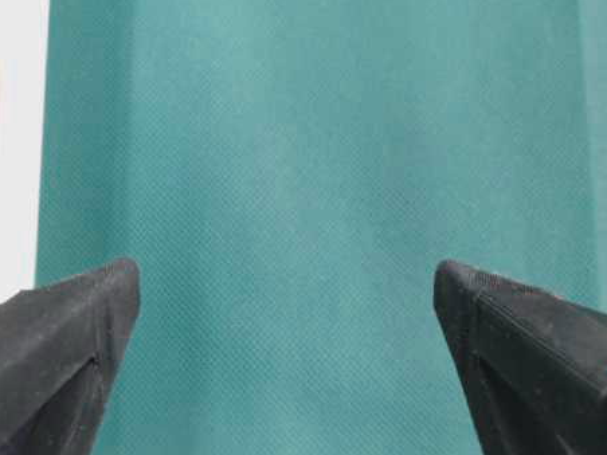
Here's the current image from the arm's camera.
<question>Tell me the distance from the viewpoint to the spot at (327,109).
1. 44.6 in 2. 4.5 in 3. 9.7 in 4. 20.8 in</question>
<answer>3</answer>
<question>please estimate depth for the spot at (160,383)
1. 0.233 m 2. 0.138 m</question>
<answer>1</answer>
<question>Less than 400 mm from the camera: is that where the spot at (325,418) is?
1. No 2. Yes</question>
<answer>2</answer>
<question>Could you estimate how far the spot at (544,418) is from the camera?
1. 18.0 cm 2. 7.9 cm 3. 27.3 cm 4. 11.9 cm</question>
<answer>4</answer>
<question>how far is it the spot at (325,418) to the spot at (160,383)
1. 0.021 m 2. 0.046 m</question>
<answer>2</answer>
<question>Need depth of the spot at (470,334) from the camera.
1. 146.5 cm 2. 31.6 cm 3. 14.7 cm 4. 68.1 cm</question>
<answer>3</answer>
